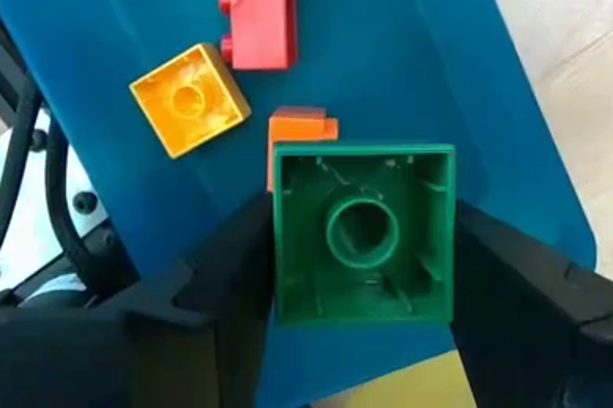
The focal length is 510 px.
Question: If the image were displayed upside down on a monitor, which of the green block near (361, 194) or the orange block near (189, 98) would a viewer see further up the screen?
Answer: The green block.

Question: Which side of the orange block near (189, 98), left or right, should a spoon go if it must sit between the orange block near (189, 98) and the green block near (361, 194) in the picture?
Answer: Right.

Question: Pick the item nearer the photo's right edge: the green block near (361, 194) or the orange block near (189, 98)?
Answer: The green block.

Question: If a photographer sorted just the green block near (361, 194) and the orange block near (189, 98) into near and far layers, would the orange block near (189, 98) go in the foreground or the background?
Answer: The background.

